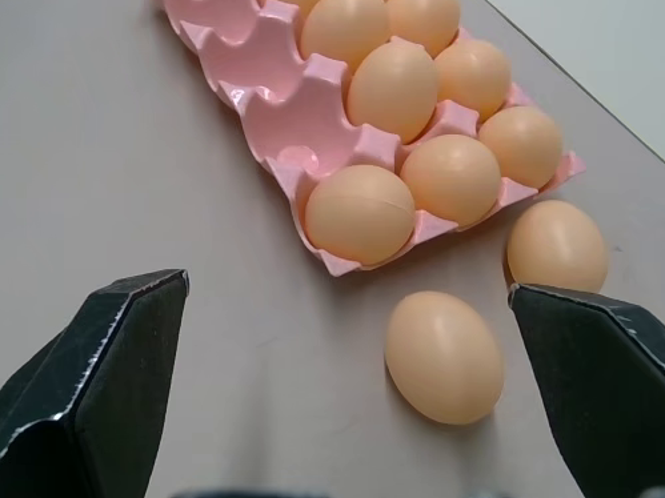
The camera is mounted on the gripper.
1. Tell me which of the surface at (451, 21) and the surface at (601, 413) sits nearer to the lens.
The surface at (601, 413).
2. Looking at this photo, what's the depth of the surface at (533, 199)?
25.7 centimetres.
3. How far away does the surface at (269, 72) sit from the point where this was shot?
25.6 centimetres.
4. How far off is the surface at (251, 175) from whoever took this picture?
24.6 centimetres.
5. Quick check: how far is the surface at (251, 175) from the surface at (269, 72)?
5.3 centimetres.
